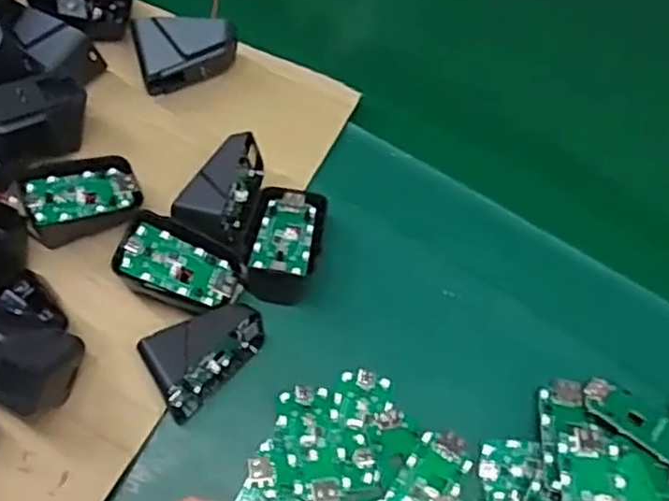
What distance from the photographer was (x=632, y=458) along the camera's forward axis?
37.2 cm

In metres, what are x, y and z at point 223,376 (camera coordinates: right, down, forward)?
(-0.064, 0.071, 0.389)

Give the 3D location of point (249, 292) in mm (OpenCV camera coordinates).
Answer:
(-53, 25, 418)

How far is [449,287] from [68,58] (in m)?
0.284

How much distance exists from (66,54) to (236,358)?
231mm

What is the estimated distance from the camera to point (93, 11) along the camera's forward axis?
1.599 feet

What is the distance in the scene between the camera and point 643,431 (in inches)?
15.12

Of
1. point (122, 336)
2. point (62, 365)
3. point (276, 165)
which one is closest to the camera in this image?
point (62, 365)

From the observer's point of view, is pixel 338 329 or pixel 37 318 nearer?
pixel 37 318

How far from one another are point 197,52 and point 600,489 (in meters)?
0.344

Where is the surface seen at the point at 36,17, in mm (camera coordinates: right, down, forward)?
(-199, -156, 454)

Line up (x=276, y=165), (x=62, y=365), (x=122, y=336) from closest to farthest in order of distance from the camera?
1. (x=62, y=365)
2. (x=122, y=336)
3. (x=276, y=165)

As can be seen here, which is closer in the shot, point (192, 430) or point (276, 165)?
point (192, 430)

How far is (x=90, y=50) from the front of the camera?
1.507ft

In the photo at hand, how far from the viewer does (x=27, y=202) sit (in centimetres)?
39.2

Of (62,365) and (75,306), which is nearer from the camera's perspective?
(62,365)

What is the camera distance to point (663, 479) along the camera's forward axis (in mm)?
370

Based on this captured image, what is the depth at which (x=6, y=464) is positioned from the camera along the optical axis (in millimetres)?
355

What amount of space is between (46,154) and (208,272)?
133mm

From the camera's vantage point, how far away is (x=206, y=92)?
48.2 cm

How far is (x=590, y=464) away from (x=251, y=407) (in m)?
0.175

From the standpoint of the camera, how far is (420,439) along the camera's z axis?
37.9cm

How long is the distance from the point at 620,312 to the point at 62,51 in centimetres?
37.6
